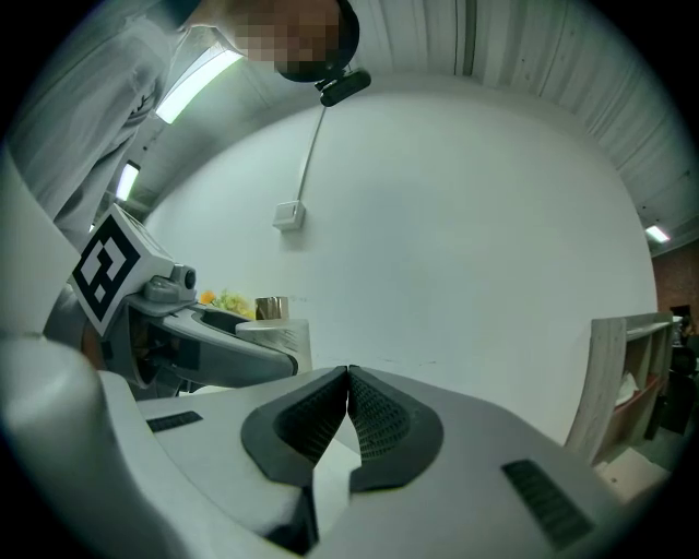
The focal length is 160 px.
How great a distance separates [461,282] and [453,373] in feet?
0.731

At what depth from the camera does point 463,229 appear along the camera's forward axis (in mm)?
377

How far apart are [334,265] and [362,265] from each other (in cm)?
7.6

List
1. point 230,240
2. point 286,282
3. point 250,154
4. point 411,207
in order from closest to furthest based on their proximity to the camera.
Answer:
point 411,207 → point 286,282 → point 230,240 → point 250,154

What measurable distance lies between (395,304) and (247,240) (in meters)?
0.576

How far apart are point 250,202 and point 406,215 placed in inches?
24.85

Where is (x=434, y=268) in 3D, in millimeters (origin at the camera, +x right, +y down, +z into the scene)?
(208, -28, 382)

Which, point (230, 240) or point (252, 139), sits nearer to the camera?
point (230, 240)

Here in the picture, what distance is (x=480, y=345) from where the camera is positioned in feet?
1.049

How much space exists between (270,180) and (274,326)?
721 millimetres

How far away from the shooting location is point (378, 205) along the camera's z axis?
0.450 metres

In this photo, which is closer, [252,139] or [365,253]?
[365,253]

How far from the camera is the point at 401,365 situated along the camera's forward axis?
0.360 metres

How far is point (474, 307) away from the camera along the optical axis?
1.116 ft

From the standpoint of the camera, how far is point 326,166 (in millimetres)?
532

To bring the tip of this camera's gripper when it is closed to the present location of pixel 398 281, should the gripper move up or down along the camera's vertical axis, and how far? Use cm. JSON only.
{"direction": "up", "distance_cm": 4.9}

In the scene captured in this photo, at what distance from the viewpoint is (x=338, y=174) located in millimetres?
510

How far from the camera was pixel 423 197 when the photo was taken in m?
0.421

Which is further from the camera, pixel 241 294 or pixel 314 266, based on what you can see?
pixel 241 294

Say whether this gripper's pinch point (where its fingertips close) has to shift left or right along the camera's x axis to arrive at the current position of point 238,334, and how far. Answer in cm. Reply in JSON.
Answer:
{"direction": "left", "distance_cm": 8.3}

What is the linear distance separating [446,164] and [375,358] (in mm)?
614

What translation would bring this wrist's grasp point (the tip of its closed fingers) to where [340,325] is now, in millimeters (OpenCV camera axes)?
(-18, 67, 309)

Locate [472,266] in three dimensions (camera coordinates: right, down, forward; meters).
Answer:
(0.306, -0.031, 0.357)

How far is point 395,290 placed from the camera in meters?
0.397

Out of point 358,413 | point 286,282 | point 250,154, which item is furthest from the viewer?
point 250,154

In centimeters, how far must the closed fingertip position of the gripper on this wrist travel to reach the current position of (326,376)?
1.6

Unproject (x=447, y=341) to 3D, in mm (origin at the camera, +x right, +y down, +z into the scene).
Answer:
(230, 146, 344)
